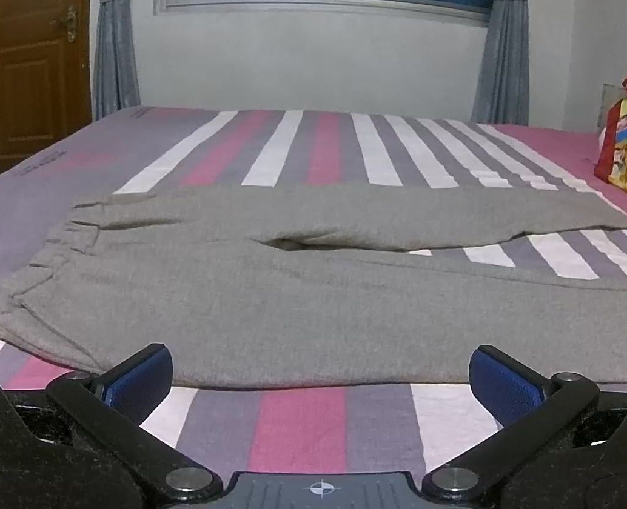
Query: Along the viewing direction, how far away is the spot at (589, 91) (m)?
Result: 1.727 meters
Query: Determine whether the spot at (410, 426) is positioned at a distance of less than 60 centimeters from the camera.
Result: yes
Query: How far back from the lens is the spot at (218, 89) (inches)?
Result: 78.6 inches
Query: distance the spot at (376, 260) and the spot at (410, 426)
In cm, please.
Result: 21.7 centimeters
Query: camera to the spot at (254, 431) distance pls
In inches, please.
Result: 10.2 inches
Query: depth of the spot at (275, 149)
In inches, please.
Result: 35.0 inches
